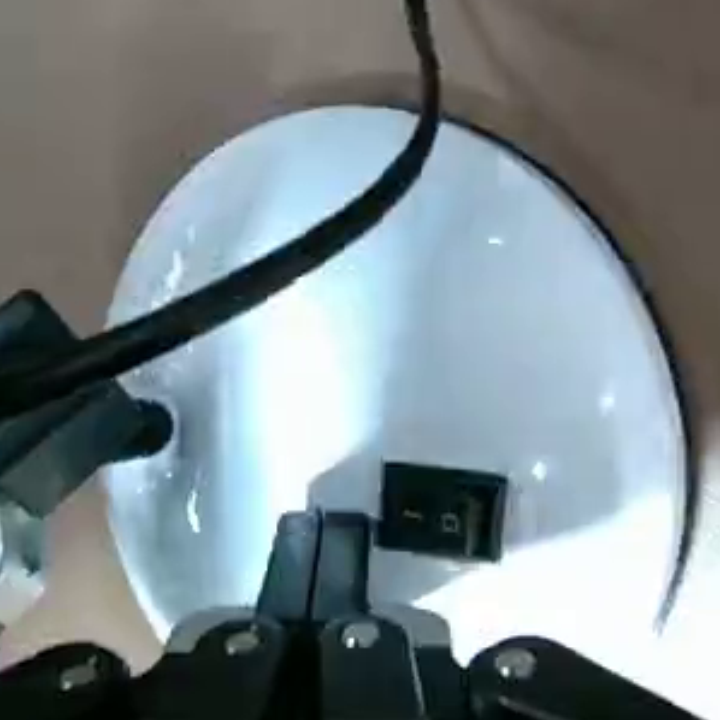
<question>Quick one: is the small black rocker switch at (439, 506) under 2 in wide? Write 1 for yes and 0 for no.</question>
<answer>1</answer>
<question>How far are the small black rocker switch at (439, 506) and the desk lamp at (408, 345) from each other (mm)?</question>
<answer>31 mm.</answer>
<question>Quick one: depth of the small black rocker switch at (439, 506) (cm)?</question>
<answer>17.8 cm.</answer>
